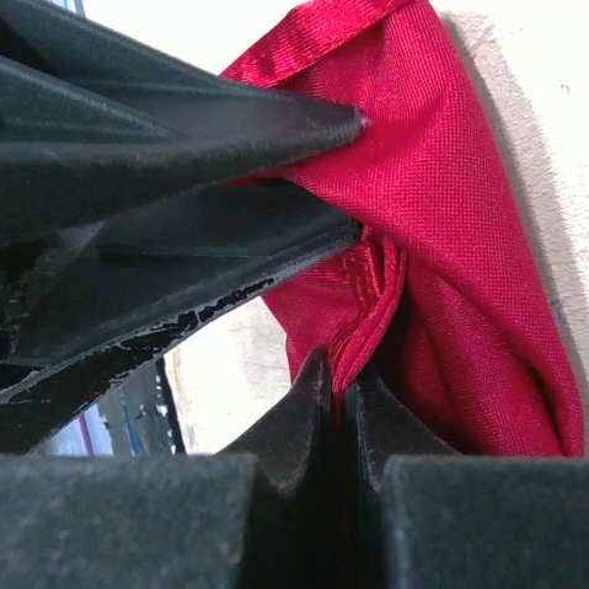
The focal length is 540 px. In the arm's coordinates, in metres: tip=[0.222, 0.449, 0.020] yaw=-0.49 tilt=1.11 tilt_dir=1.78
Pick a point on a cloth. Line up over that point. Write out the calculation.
Cloth: pixel (424, 301)
Spot straight below the gripper: (364, 354)
Gap right in the picture ≈ 0.039 m
Gap up in the picture ≈ 0.021 m
Picture right, in the arm's axes = (cos(yaw), sin(yaw)) = (cos(-0.49), sin(-0.49)) = (0.882, -0.471)
Picture up, in the arm's axes = (-sin(yaw), cos(yaw)) = (0.471, 0.882)
Move = gap right * picture right + gap up * picture up = 0.039 * (0.882, -0.471) + 0.021 * (0.471, 0.882) = (0.044, 0.000) m
New position = tip + move = (0.222, 0.449) + (0.044, 0.000) = (0.266, 0.449) m
Length of the move = sqrt(0.044^2 + 0.000^2) = 0.044 m
Lined up already (within 0.02 m)? 0.044 >= 0.02, so no
